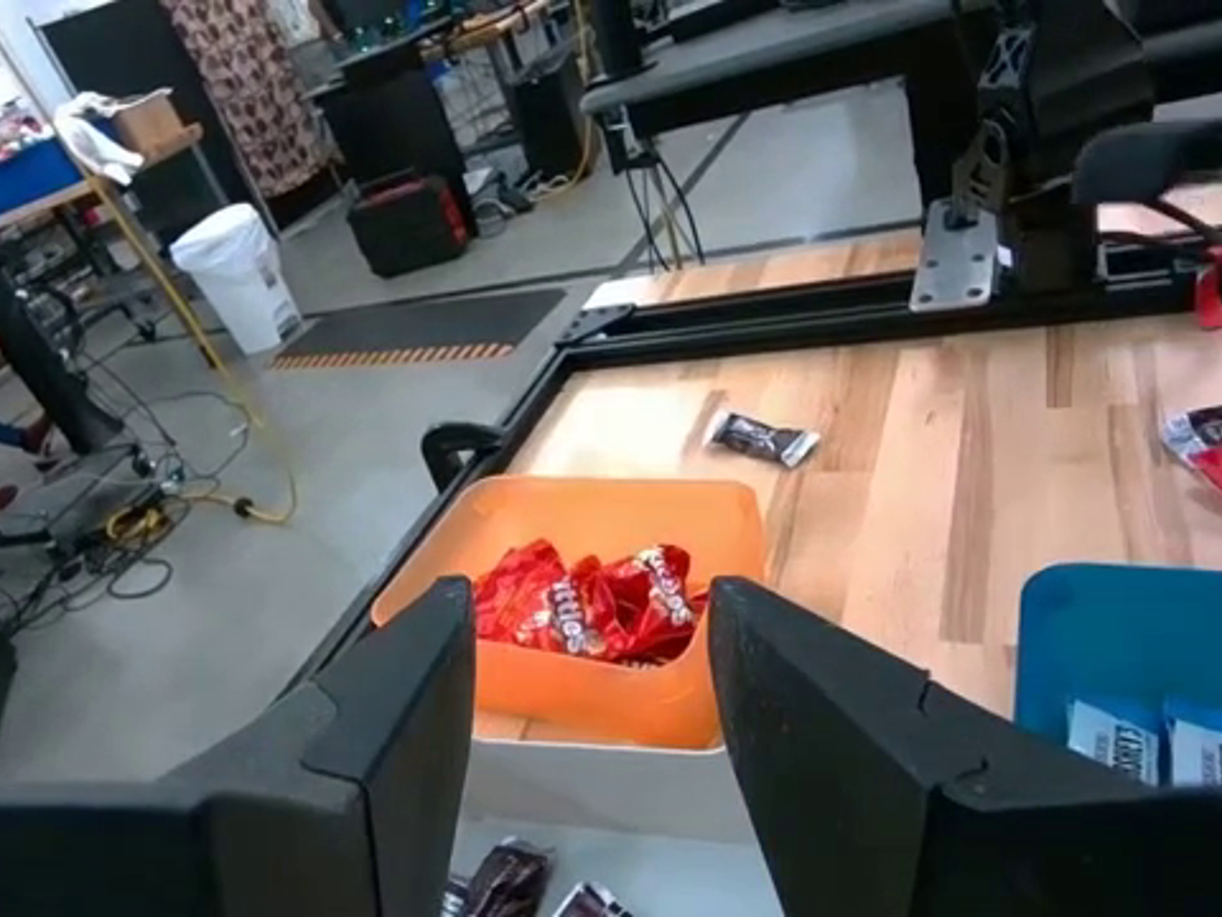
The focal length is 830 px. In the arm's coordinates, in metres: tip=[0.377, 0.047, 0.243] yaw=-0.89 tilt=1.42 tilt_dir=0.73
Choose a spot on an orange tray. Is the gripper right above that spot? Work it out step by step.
Orange tray: pixel (604, 518)
Where the gripper would land: below the picture
Gap right in the picture ~ -0.024 m
Gap up in the picture ~ 0.315 m
Picture right, in the arm's axes = (cos(yaw), sin(yaw)) = (cos(-0.89), sin(-0.89)) = (0.629, -0.777)
Picture up, in the arm's axes = (-sin(yaw), cos(yaw)) = (0.777, 0.629)
Move = gap right * picture right + gap up * picture up = -0.024 * (0.629, -0.777) + 0.315 * (0.777, 0.629) = (0.230, 0.217) m
Target = tip + move = (0.377, 0.047) + (0.230, 0.217) = (0.607, 0.264) m
Distance to move = sqrt(0.230**2 + 0.217**2) = 0.316 m
Lined up (within 0.02 m)? 0.316 >= 0.02, so no
